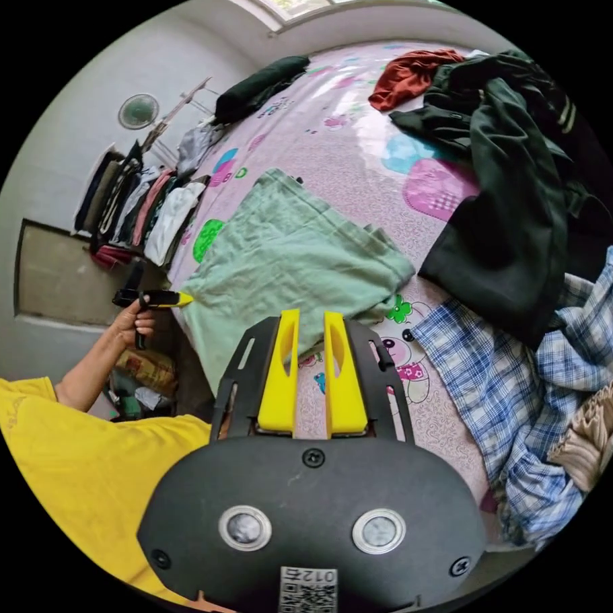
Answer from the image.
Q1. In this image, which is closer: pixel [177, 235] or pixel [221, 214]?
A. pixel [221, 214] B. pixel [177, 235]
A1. A. pixel [221, 214]

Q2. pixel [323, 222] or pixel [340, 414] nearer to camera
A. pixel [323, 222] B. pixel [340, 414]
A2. B. pixel [340, 414]

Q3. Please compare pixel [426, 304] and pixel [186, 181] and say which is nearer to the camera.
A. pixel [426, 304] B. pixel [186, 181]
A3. A. pixel [426, 304]

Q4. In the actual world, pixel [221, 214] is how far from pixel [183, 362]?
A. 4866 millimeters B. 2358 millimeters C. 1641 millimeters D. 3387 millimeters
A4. B. 2358 millimeters

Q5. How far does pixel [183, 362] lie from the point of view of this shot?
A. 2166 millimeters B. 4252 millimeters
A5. A. 2166 millimeters

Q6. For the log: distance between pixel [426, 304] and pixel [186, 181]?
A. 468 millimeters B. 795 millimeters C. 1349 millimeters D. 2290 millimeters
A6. C. 1349 millimeters

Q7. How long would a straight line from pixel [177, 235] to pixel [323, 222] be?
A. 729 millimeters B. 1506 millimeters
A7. A. 729 millimeters

